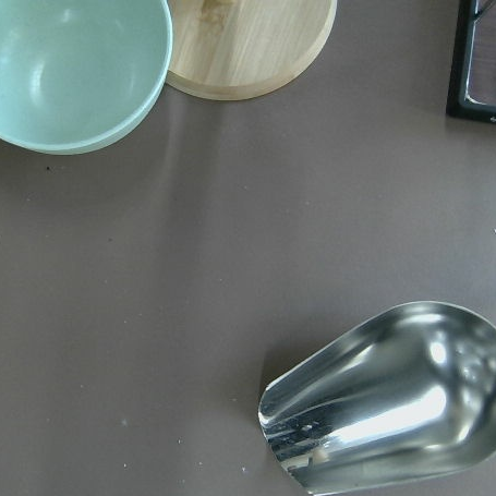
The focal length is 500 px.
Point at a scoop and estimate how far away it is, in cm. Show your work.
Position in the image: (394, 398)
Opposite edges: (394, 306), (423, 479)
Size in the image = √((423 - 394)² + (479 - 306)²) = 175 px
True size ≈ 10.2 cm
Depth = focal length × true size / size in the image = 500 × 10.2 / 175 = 29.1 cm
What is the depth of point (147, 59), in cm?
32.9
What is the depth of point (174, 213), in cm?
33.9
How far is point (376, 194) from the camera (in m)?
0.337
